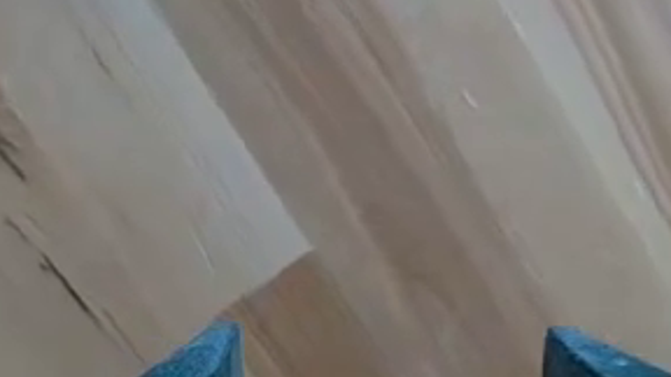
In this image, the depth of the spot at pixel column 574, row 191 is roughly 23 cm.
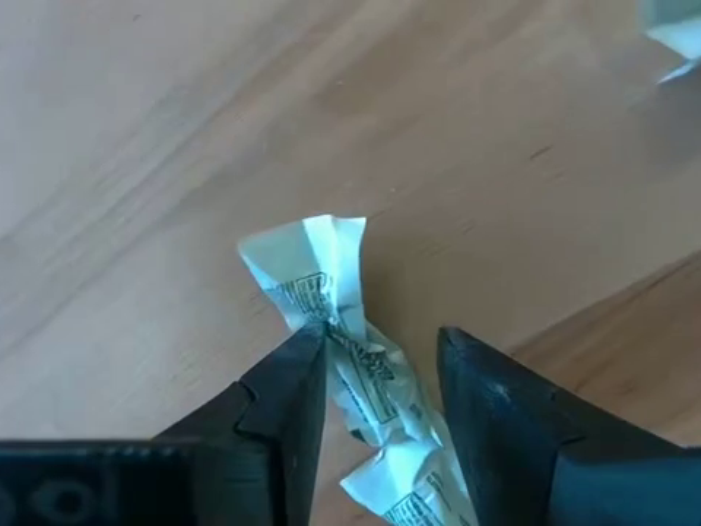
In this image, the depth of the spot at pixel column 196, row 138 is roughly 10 cm.
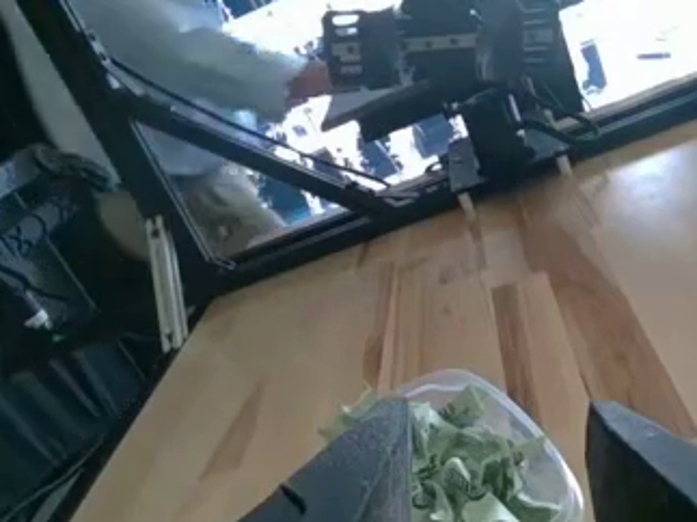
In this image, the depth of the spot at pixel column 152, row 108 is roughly 75 cm.
